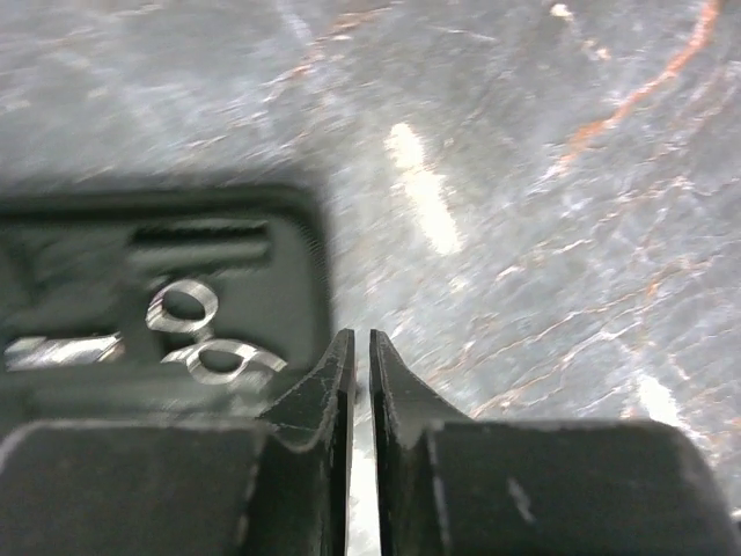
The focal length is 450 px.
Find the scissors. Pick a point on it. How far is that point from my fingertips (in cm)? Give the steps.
Where the fingertips would meet: at (362, 342), depth ~ 14.9 cm
Scissors: at (160, 321), depth ~ 20.0 cm
Forward = object depth - fingertip depth = 20.0 - 14.9 = 5.1 cm
Right of the fingertips ~ -9.0 cm
Down from the fingertips ~ -0.2 cm
Total distance = sqrt(forward**2 + right**2 + down**2) = sqrt(5.1**2 + (-9.0)**2 + (-0.2)**2) = 10.3 cm
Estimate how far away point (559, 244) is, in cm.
21.3
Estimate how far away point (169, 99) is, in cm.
17.6
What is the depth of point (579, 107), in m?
0.189
